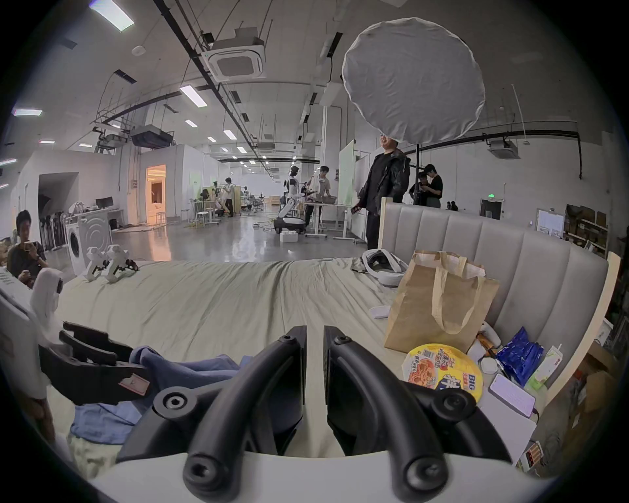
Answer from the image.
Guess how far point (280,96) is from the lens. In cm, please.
496.7 cm
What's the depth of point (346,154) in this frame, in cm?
384.0 cm
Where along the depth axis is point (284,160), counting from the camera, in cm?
644.5 cm
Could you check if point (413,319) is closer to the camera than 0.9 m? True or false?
True
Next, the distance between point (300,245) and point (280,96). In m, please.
5.640 m
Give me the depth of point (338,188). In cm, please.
439.0 cm
